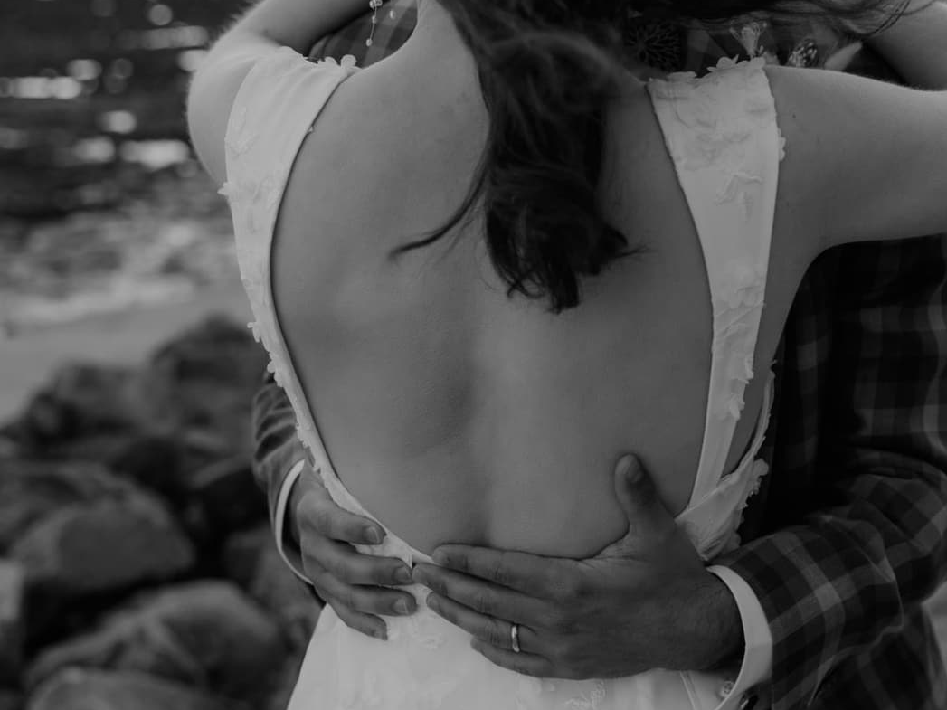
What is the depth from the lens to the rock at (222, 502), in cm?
528.9
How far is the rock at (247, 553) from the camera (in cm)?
502.3
